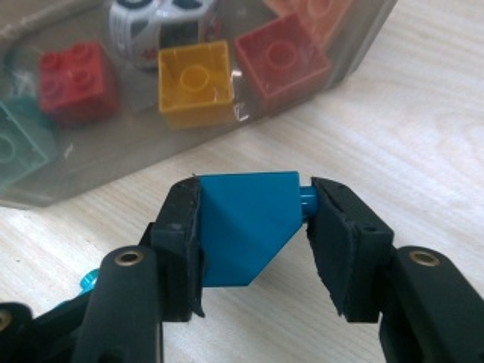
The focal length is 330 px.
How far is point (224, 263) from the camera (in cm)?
9.3
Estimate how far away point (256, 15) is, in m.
0.174
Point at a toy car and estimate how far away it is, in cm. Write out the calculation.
Pixel: (153, 24)
Edge pixels: (111, 34), (218, 34)
Size in pixels = 218 - 111 = 107 px
Physical size ~ 4.9 cm
Depth = focal length * physical size / size in pixels = 330 * 4.9 / 107 = 15.1 cm
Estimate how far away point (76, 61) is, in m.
0.159
